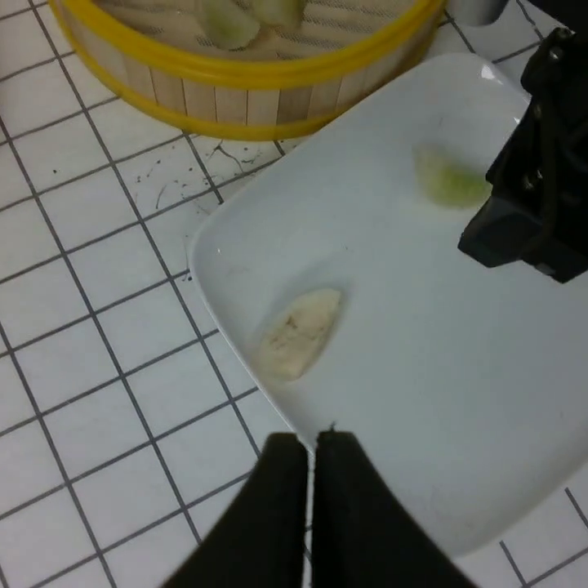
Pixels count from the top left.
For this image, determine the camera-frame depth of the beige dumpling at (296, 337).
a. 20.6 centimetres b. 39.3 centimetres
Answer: b.
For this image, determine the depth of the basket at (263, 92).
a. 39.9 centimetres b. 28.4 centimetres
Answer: a.
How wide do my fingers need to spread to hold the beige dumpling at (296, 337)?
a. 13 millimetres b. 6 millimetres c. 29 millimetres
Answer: c.
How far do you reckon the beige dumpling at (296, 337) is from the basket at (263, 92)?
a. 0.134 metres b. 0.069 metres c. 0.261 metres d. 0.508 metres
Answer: a.
